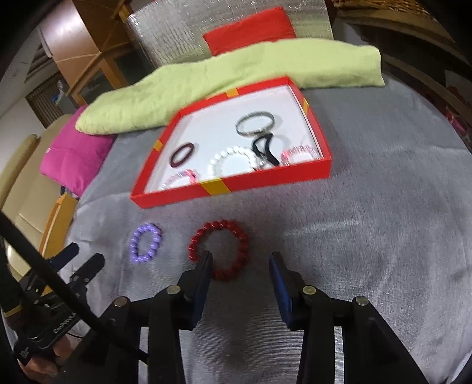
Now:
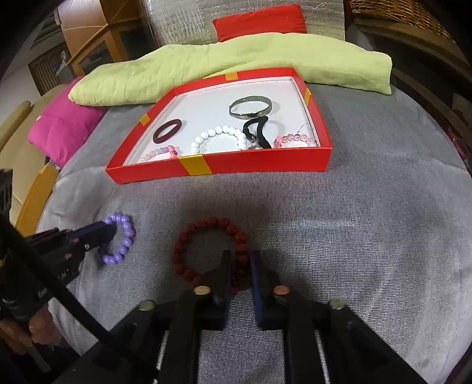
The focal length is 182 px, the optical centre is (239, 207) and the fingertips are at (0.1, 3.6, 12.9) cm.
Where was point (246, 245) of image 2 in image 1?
[266, 252]
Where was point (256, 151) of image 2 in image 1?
[268, 169]
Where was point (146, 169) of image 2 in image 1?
[169, 194]
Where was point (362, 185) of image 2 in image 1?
[362, 186]
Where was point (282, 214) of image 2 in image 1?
[295, 221]
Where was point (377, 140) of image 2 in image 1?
[374, 138]
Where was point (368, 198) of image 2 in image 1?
[368, 196]
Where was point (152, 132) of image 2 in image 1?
[167, 156]
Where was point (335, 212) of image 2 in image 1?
[340, 213]
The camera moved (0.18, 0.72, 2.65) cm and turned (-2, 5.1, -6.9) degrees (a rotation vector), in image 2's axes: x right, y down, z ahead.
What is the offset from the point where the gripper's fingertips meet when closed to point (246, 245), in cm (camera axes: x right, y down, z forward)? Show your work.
Match in image 1: (266, 252)
Lens distortion: small
Without the rotation = (266, 252) rotated by (2, -5.1, 6.9) degrees = (244, 247)
Disparity in x = 244 - 246 = -2 px, too small to triangulate
Depth by eye ≈ 13.0 cm
Right of the camera = (x - centre x) * depth / focal length = (246 - 239) * 13.0 / 182 = 0.5 cm
Down from the camera = (y - centre y) * depth / focal length = (245 - 207) * 13.0 / 182 = 2.7 cm
Offset = (right, down, depth) - fingertips = (0.5, 2.7, 13.0) - (0.1, 3.6, 12.9) = (0.4, -0.9, 0.1) cm
Between the fingers? yes
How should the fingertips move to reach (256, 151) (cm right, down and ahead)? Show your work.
Match in image 1: (268, 169)
Lens distortion: too large to triangulate
Depth by eye ≈ 14.8 cm
Right of the camera ≈ 1.4 cm
Down from the camera ≈ -4.8 cm
Offset = (right, down, depth) - fingertips = (1.4, -4.8, 14.8) - (0.1, 3.6, 12.9) = (1.3, -8.4, 1.9) cm
Between the fingers? no
